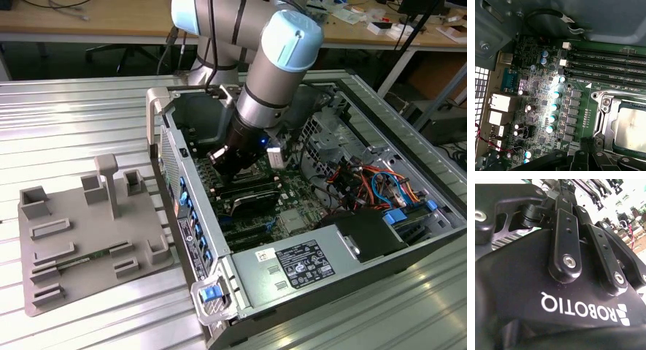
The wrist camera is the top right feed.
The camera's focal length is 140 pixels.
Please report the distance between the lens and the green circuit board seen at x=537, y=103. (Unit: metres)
about 0.177 m
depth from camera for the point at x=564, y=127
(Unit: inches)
about 6.6 in
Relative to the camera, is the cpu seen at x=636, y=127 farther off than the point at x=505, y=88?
no
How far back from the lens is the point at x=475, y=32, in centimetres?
about 10.6 cm
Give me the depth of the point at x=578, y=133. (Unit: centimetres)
about 16.4 cm
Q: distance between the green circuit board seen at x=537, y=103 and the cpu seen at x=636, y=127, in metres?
about 0.115 m
